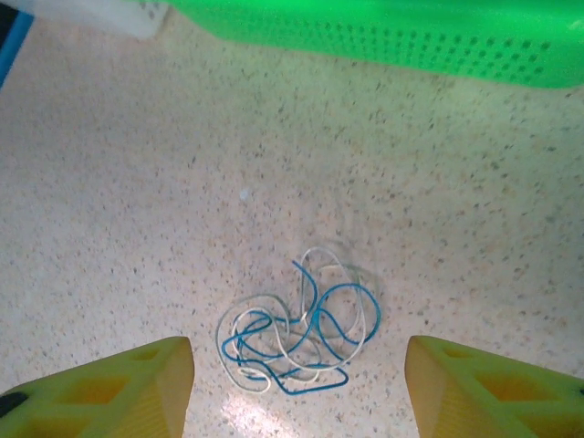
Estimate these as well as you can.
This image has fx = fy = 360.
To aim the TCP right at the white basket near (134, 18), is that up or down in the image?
Up
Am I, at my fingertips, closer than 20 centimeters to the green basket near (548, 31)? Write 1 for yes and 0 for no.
1
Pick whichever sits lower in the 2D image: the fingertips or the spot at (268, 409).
The spot at (268, 409)
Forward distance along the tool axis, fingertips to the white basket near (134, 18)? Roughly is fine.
31 centimeters
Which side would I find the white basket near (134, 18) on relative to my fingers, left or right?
Left
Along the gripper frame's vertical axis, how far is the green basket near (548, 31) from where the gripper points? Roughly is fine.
Up 8 centimeters
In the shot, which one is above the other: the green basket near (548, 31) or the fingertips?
The green basket near (548, 31)
